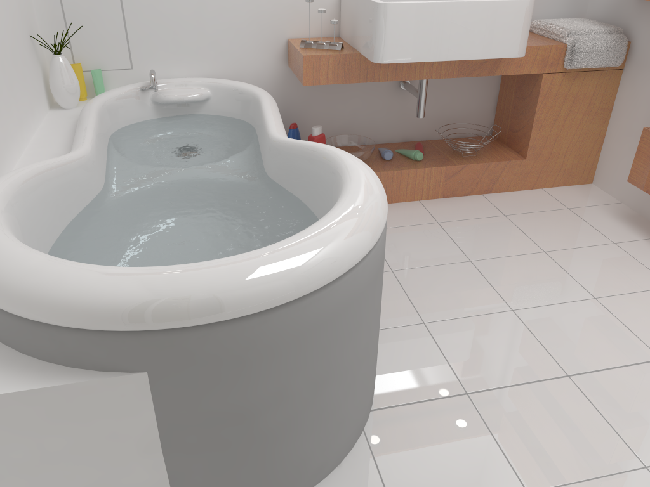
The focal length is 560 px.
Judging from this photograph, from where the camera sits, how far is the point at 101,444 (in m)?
1.08

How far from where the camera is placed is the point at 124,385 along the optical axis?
102 cm

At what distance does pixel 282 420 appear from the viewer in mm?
1181

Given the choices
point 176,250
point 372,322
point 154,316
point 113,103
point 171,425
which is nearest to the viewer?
point 154,316

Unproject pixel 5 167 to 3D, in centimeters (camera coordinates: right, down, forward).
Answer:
(-98, -24, 173)

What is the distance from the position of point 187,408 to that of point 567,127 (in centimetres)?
236

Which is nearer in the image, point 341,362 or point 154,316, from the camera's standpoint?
point 154,316

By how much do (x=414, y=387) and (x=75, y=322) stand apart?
1.02 meters

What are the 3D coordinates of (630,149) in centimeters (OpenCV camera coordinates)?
(144, -44, 264)

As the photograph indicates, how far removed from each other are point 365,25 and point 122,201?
3.83 ft

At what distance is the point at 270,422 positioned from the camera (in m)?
1.16

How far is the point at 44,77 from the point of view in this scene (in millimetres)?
2318

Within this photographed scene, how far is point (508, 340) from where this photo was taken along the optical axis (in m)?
1.85

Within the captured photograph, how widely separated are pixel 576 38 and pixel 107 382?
2393 millimetres

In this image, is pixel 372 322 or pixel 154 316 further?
pixel 372 322

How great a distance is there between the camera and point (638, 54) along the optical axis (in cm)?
254

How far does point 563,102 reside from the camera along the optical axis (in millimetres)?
2648

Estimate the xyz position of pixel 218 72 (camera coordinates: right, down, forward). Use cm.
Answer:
(-49, -78, 257)

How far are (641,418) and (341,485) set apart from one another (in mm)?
867

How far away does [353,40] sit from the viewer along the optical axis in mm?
2390

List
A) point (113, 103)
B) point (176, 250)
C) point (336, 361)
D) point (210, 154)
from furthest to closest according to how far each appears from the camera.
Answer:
point (113, 103) → point (210, 154) → point (176, 250) → point (336, 361)

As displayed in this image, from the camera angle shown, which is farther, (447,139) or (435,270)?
(447,139)

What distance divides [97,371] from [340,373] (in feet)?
1.68
